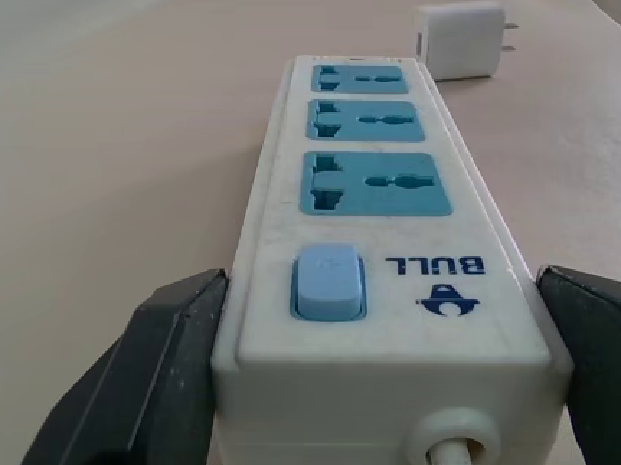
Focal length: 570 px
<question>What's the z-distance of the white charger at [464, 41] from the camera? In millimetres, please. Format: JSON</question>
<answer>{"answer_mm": 303}</answer>
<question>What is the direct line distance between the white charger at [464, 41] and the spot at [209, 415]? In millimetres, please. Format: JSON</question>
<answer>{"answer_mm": 272}</answer>
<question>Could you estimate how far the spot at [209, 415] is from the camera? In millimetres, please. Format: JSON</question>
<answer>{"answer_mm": 85}</answer>
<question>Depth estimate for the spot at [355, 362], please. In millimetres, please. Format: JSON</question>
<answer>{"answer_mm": 84}</answer>
